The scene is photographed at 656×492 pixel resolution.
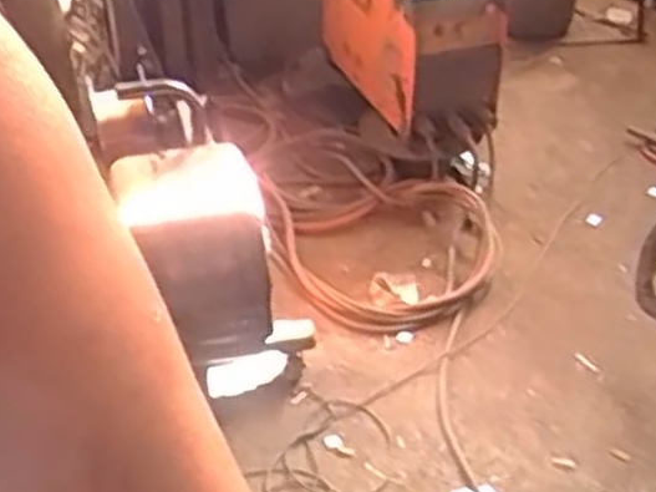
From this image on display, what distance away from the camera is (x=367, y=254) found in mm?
2199

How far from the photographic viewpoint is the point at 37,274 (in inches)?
10.40

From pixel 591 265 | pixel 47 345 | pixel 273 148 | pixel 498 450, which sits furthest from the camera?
pixel 273 148

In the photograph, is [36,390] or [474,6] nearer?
[36,390]

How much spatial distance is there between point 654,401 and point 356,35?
1132 mm

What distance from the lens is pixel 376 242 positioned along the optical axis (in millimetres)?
2247

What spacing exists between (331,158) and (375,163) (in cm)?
10.9

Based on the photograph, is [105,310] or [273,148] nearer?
[105,310]

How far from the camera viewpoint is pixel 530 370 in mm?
1890

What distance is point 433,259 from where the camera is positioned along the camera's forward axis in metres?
2.201

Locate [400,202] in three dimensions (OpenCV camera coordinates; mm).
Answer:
(163, -99, 2324)

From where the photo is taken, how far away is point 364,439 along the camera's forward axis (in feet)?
5.632

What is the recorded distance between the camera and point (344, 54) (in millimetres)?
2534

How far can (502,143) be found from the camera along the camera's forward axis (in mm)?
2781

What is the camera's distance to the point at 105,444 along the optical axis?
0.922ft

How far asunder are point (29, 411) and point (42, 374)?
0.041 ft

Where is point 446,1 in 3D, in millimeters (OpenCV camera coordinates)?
(250, -522, 2194)

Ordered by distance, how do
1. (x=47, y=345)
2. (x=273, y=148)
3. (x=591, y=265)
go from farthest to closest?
(x=273, y=148), (x=591, y=265), (x=47, y=345)

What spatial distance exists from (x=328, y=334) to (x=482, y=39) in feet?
2.617

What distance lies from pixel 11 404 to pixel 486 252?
1.995 metres

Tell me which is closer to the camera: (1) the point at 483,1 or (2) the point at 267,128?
(1) the point at 483,1

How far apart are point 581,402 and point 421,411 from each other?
0.973ft

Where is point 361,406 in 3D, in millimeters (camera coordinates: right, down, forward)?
(58, 287, 1778)
